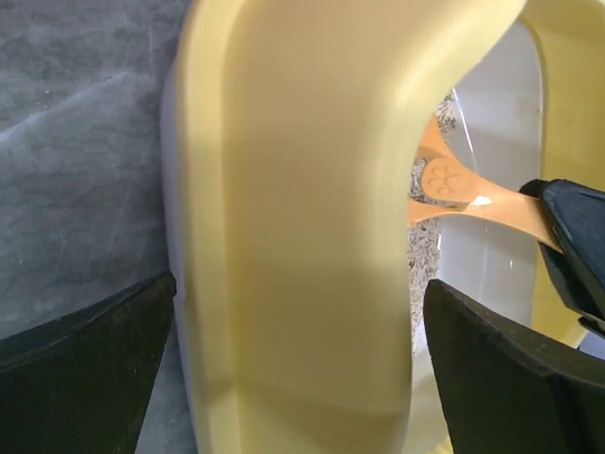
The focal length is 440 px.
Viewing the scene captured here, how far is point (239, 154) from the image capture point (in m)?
0.14

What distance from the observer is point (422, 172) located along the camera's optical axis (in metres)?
0.21

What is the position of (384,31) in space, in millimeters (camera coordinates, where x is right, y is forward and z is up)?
(23, 121, 54)

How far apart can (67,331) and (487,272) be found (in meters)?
0.34

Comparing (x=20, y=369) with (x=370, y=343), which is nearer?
(x=20, y=369)

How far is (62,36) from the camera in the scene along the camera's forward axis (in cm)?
18.4

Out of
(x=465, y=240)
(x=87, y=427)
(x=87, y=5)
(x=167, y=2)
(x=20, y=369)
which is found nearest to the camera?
(x=20, y=369)

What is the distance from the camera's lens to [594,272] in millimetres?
207

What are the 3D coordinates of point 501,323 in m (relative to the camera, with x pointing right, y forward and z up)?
(0.046, 0.100, -0.023)

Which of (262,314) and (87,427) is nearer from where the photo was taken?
(87,427)

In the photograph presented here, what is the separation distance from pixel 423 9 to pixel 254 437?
153 mm

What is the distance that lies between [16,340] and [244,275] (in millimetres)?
67

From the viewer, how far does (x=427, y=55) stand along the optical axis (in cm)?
11.6

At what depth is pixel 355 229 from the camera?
12.0cm

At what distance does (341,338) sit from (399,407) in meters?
0.03

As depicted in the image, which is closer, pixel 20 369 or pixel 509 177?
pixel 20 369

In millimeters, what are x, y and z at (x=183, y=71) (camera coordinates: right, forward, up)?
(-36, 134, 47)

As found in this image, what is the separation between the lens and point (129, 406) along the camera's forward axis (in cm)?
11.5

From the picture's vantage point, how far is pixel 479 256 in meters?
0.36

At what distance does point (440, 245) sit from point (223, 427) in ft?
0.84

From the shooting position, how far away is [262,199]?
0.14 m

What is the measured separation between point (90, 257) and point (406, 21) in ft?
0.55

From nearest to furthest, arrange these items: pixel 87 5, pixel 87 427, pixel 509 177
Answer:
pixel 87 427 < pixel 87 5 < pixel 509 177
